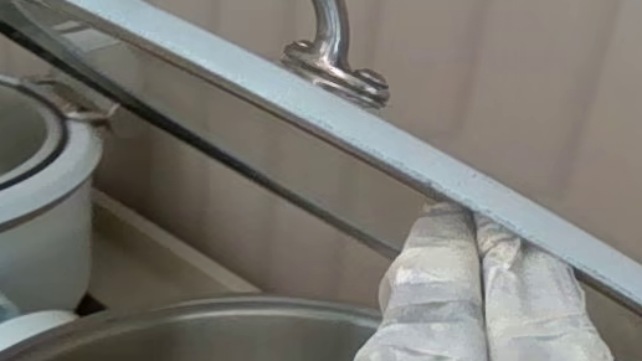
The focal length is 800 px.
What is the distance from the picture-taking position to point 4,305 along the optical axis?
0.447 meters

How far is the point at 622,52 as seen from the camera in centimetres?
39.3

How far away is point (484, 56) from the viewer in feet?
1.479

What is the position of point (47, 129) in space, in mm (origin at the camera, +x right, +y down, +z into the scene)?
(-190, -34, 590)

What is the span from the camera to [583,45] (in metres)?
0.408

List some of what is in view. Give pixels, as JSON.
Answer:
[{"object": "lid", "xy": [360, 148]}]

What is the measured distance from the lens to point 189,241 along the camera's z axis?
674 millimetres

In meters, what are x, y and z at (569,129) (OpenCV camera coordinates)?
(0.134, -0.027, 0.422)

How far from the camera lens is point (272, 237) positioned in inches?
24.04

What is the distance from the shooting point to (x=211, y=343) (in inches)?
16.88

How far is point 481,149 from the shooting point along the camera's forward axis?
0.464 metres
